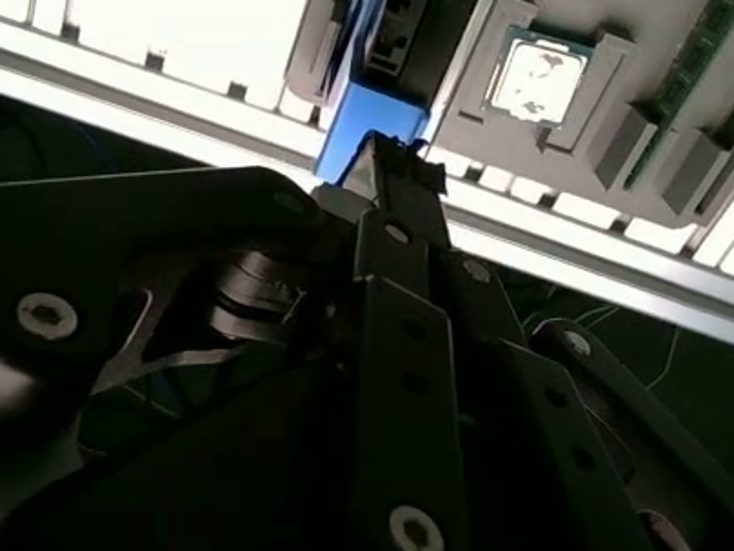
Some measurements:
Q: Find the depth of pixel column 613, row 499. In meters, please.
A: 0.083m
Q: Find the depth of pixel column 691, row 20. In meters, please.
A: 0.306m
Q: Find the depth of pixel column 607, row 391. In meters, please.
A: 0.115m
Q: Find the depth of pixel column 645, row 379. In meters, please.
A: 1.501m
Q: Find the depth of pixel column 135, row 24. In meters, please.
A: 0.311m
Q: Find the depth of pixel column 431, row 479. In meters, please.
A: 0.073m
